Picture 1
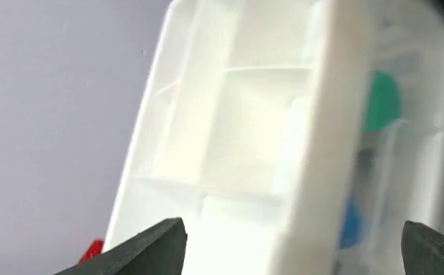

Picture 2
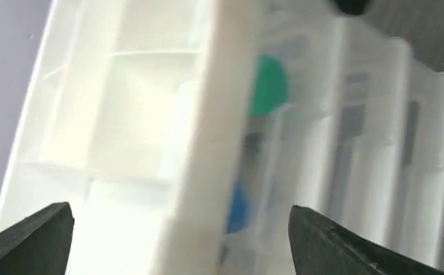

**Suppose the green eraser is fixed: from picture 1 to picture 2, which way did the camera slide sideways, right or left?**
right

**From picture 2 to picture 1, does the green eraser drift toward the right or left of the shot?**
right

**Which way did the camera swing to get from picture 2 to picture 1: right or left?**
left

